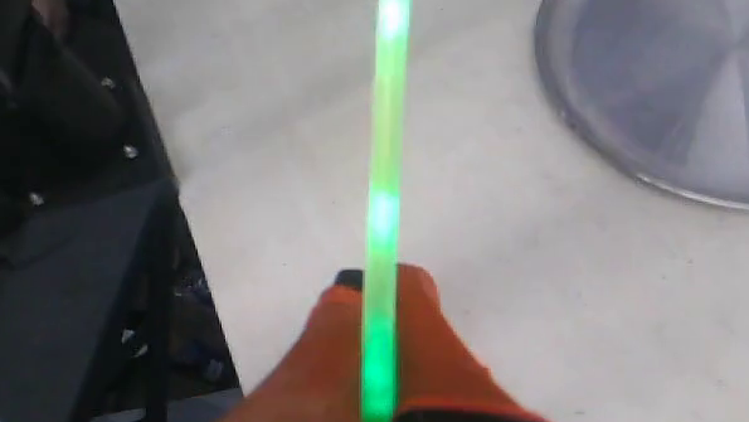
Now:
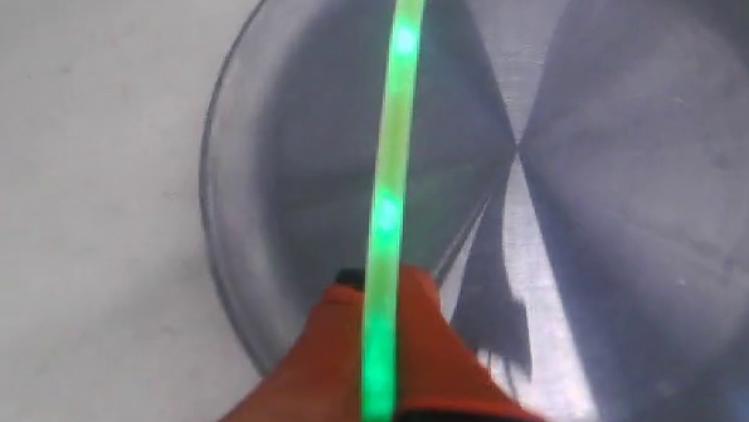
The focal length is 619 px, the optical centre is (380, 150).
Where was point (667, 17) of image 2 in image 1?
out of view
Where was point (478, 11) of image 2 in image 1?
out of view
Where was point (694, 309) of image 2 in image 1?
out of view
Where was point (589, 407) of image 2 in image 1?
out of view
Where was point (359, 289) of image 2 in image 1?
on the gripper
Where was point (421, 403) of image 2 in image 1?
on the gripper
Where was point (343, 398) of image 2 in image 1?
on the gripper
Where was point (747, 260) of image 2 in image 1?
out of view
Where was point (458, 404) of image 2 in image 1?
on the gripper
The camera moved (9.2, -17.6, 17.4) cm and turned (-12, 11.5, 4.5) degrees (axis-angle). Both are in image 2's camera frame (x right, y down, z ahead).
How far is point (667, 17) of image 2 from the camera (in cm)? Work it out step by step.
Match in image 1: out of view, so can't triangulate
Depth by eye ≈ 26.8 cm
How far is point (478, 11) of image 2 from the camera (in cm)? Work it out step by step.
Match in image 1: out of view, so can't triangulate
Depth by eye ≈ 27.4 cm
